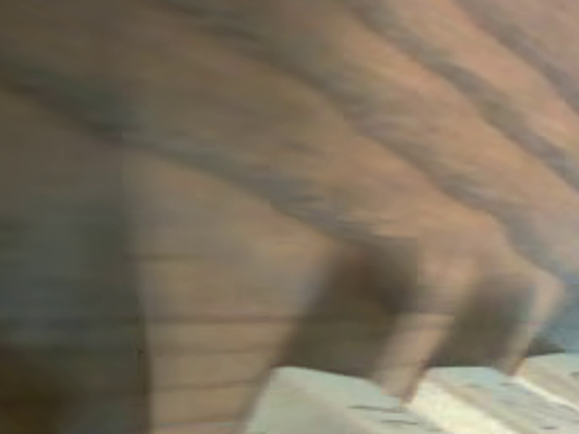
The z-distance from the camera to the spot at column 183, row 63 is 8.4 centimetres.
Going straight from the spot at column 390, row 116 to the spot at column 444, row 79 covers 1.2 centimetres.
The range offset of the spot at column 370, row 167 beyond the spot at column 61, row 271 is 3.6 centimetres.
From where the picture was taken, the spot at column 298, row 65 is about 9.8 centimetres away.
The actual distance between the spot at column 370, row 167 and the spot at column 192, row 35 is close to 4.2 centimetres.
